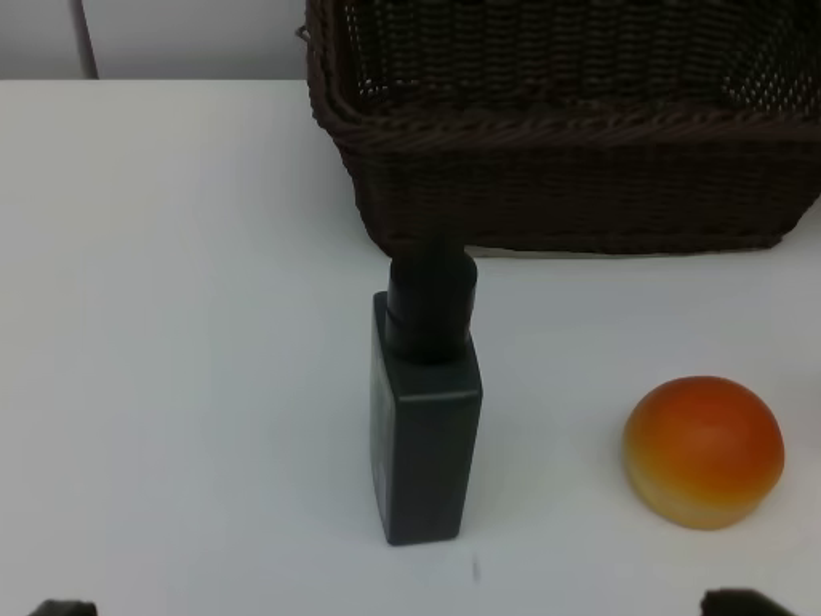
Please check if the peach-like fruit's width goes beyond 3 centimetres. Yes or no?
yes
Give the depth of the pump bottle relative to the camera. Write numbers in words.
thirty-five centimetres
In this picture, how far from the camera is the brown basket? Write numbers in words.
fifty centimetres
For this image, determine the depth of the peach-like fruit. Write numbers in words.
forty-one centimetres
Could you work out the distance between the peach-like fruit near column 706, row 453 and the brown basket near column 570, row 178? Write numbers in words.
seventeen centimetres
